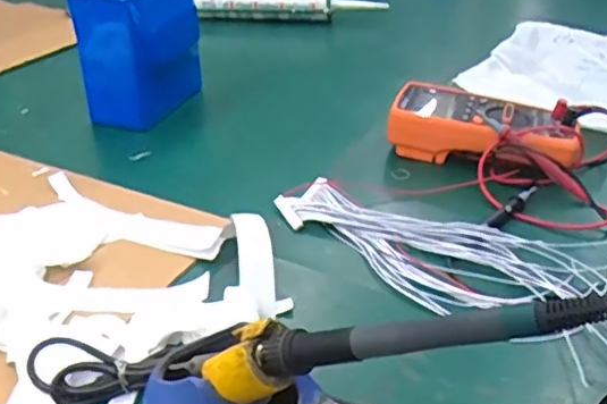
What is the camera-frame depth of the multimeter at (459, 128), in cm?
68.3
